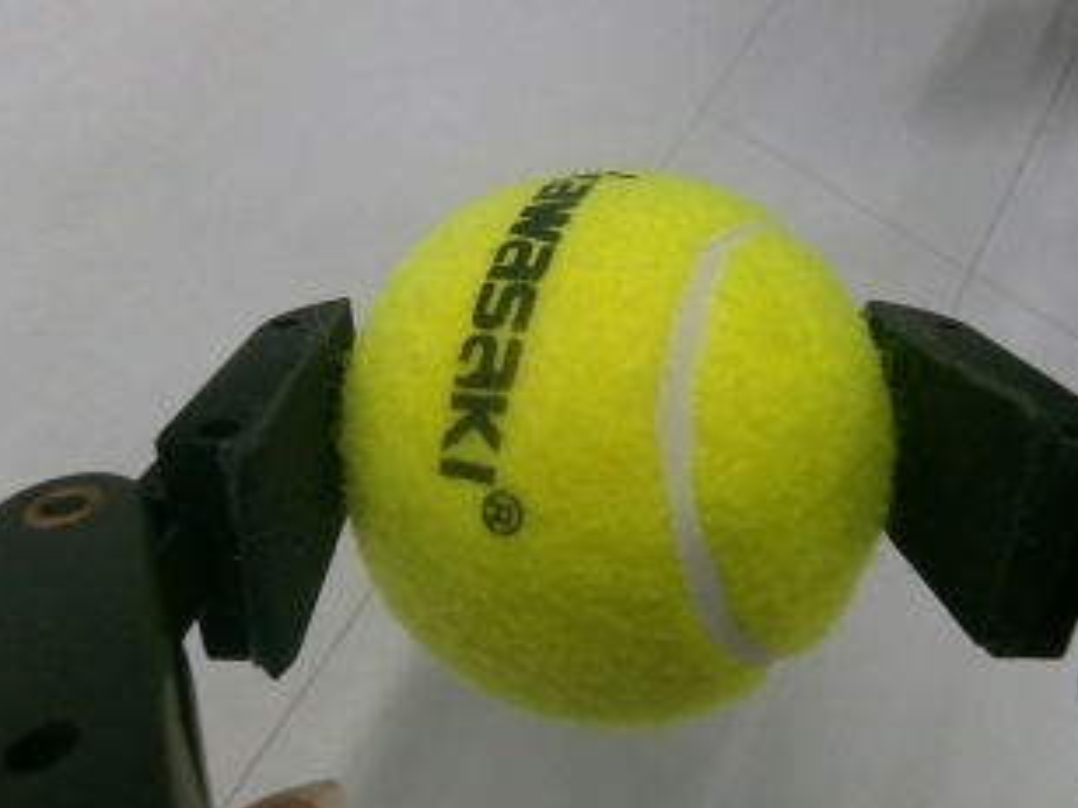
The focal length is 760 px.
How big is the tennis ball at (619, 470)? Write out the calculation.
Actual span ≈ 6.5 cm
Edge pixels: (590, 177), (645, 720)
Span in the image = √((645 - 590)² + (720 - 177)²) = 546 px
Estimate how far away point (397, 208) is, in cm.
20.3
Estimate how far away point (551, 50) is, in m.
0.23
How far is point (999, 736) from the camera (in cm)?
18.3
